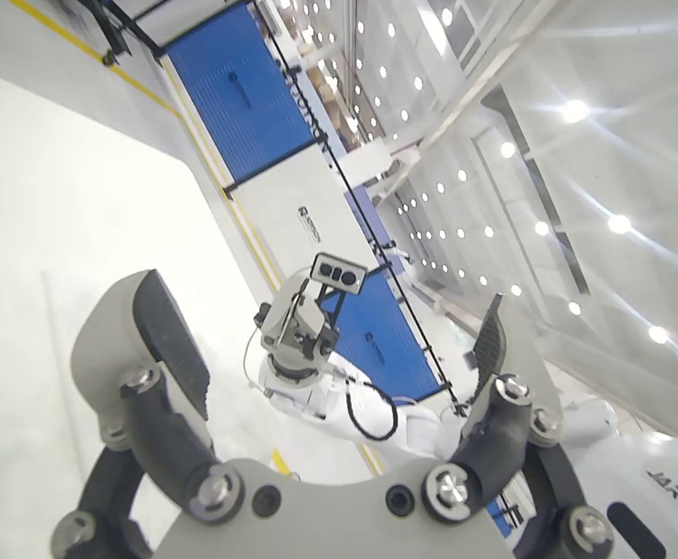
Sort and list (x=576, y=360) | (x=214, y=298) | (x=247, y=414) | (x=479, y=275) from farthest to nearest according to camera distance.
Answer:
(x=479, y=275), (x=576, y=360), (x=214, y=298), (x=247, y=414)

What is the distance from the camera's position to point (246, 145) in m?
3.084

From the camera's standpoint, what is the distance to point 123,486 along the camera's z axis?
0.071 meters

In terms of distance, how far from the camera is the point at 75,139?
0.396 metres

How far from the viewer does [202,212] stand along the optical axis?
68.7 centimetres

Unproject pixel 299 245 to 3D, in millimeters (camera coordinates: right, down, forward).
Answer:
(-391, -336, 3195)

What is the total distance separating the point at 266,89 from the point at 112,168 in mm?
3035

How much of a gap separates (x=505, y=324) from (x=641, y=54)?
14.297ft

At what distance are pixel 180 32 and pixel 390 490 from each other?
12.808ft

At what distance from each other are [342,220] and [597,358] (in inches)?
187.46

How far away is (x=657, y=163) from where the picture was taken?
2.991 m

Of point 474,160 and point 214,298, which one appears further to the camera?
point 474,160

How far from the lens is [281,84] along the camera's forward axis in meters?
2.961

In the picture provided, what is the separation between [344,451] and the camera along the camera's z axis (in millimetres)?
2959

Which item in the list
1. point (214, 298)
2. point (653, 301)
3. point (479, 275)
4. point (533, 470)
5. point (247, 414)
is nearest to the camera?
point (533, 470)

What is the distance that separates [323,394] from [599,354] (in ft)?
20.055

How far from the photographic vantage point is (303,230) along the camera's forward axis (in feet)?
10.383

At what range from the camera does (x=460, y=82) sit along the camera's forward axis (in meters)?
4.571

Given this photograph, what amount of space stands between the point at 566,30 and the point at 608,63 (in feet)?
1.990

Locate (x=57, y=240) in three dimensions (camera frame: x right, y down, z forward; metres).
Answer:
(-0.285, -0.039, 0.310)

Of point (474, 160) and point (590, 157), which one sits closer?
point (590, 157)

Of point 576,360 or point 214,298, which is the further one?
point 576,360

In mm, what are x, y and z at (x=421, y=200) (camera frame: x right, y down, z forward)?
(1746, -1667, 6717)
